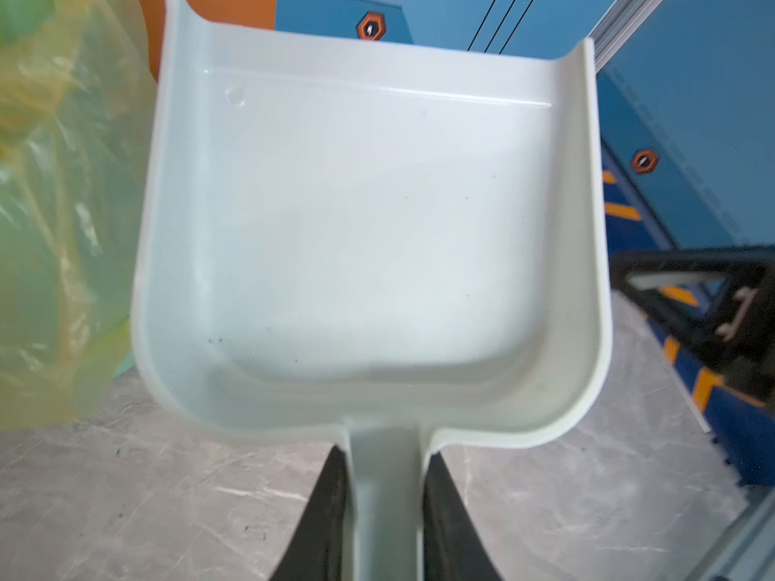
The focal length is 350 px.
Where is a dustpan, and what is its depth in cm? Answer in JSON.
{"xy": [371, 291], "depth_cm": 11.3}
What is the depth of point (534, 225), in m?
0.119
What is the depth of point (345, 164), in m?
0.115
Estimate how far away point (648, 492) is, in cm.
45.1
